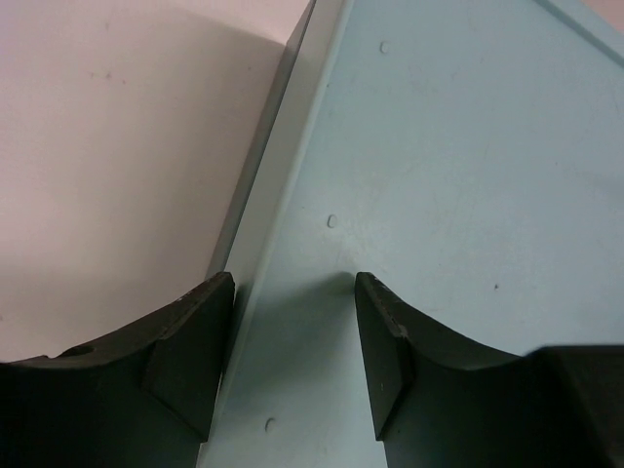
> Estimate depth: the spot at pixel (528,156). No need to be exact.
18 centimetres
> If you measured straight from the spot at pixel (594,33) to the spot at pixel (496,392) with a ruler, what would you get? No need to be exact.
22 centimetres
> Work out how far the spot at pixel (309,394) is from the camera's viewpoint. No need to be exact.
14 centimetres
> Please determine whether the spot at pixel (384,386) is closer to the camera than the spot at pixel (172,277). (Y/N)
Y
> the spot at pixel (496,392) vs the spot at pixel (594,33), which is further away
the spot at pixel (594,33)
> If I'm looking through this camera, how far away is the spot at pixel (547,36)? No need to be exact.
18 centimetres
